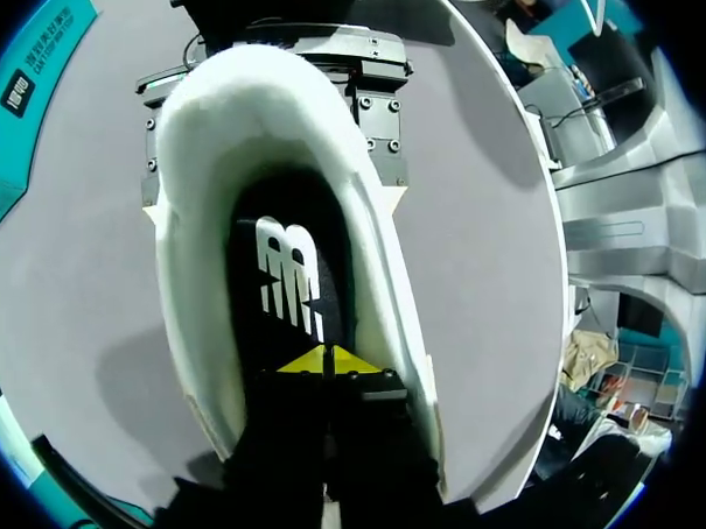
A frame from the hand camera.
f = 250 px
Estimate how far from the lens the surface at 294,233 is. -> 4.0 inches.
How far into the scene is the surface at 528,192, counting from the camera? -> 8.7 inches.
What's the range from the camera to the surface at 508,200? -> 8.2 inches.
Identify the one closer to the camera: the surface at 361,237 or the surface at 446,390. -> The surface at 361,237.
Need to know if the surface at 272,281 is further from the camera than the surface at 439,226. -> No.
